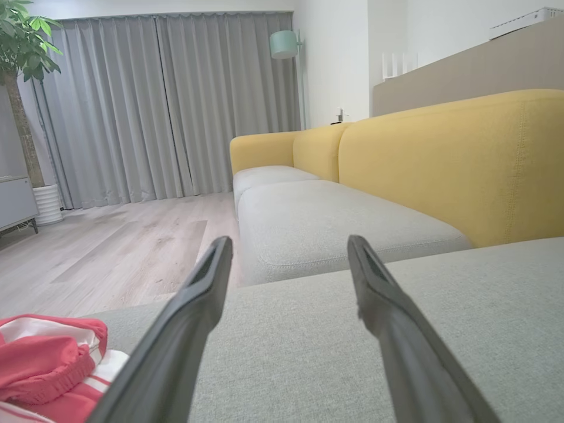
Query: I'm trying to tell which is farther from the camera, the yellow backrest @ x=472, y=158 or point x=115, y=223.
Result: Point x=115, y=223.
